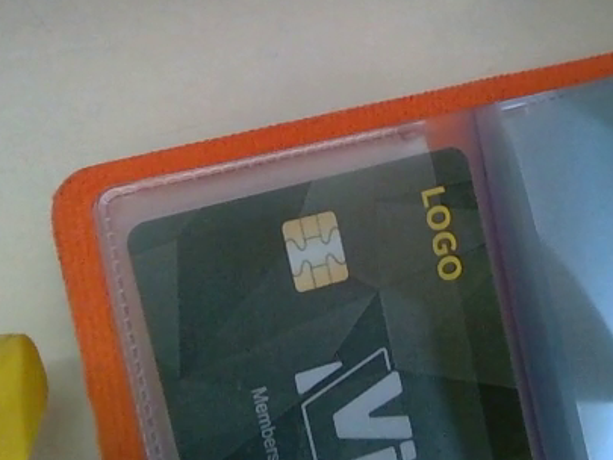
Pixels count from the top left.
Work out how far the gripper fingertips are from the credit card. In cm, please. -> 0.8 cm
